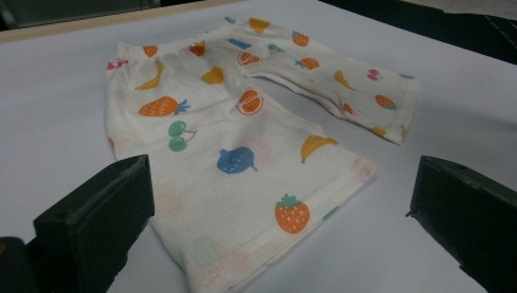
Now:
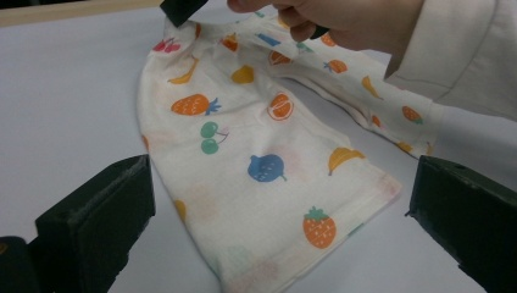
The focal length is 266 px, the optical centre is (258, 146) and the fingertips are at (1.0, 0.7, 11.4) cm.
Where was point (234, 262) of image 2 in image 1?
[200, 254]
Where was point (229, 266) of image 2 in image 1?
[195, 258]
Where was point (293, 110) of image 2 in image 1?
[263, 104]
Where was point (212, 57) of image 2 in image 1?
[181, 63]
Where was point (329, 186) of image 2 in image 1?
[302, 173]
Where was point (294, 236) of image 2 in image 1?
[265, 224]
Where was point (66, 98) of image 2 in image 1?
[29, 110]
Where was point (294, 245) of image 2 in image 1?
[265, 233]
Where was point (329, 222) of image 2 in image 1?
[303, 208]
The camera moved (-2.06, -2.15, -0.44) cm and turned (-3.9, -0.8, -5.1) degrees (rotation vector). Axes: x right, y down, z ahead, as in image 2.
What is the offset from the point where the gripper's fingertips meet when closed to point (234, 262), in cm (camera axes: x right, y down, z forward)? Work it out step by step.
Match in image 1: (200, 254)
Lens distortion: small
Without the rotation = (200, 254) rotated by (3.9, 0.8, 5.1) degrees = (197, 228)
Shift in x = 197 - 234 = -37 px
Pixels from centre = 197 - 258 = -61 px
Depth = (focal length * move right - pixels from centre * move ahead) / shift = (266 * (-2.06) - (-61) * (-0.44)) / (-37) = (-547.96 - 26.84) / (-37) = -574.8 / (-37) = 15.5 cm
Right of the camera = (x - centre x) * depth / focal length = (234 - 258) * 15.5 / 266 = -1.4 cm
Down from the camera = (y - centre y) * depth / focal length = (262 - 146) * 15.5 / 266 = 6.8 cm
Offset = (right, down, depth) - fingertips = (-1.4, 6.8, 15.5) - (1.0, 0.7, 11.4) = (-2.4, 6.1, 4.1) cm
Would closing now pinch that exact spot? no
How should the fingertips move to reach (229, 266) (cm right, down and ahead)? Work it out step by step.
Match in image 1: (195, 258)
Lens distortion: small
Without the rotation = (195, 258) rotated by (3.9, 0.8, 5.1) degrees = (192, 231)
Shift in x = 192 - 229 = -37 px
Pixels from centre = 192 - 258 = -66 px
Depth = (focal length * move right - pixels from centre * move ahead) / shift = (266 * (-2.06) - (-66) * (-0.44)) / (-37) = (-547.96 - 29.04) / (-37) = -577 / (-37) = 15.6 cm
Right of the camera = (x - centre x) * depth / focal length = (229 - 258) * 15.6 / 266 = -1.7 cm
Down from the camera = (y - centre y) * depth / focal length = (266 - 146) * 15.6 / 266 = 7.0 cm
Offset = (right, down, depth) - fingertips = (-1.7, 7.0, 15.6) - (1.0, 0.7, 11.4) = (-2.7, 6.3, 4.2) cm
Would closing now pinch that exact spot? no
